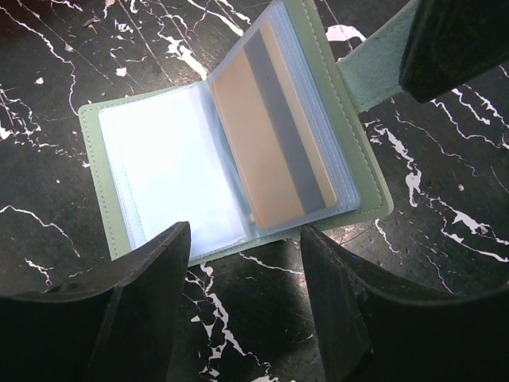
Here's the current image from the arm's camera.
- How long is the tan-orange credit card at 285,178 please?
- 8.7 cm
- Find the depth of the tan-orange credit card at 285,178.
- 14.3 cm
